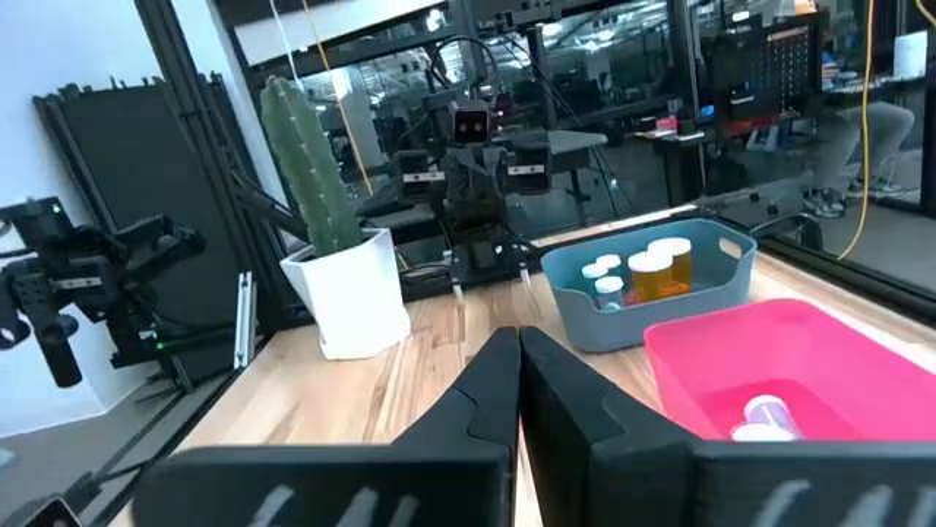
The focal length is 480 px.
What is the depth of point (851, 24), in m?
2.30
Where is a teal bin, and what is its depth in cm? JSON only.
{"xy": [603, 331], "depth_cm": 47.1}
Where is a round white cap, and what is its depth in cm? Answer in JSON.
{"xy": [648, 262], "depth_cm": 51.0}
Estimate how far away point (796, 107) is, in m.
2.18
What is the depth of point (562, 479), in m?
0.07
